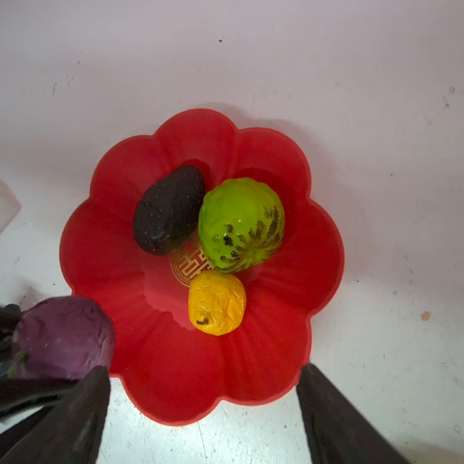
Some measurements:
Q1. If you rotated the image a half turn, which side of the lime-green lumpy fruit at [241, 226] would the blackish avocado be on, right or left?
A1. right

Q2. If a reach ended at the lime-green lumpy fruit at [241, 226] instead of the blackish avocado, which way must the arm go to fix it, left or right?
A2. left

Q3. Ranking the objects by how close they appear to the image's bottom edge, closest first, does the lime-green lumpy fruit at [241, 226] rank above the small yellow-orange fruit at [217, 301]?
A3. no

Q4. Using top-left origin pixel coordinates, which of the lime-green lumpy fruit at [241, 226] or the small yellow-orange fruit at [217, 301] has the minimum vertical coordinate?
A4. the lime-green lumpy fruit

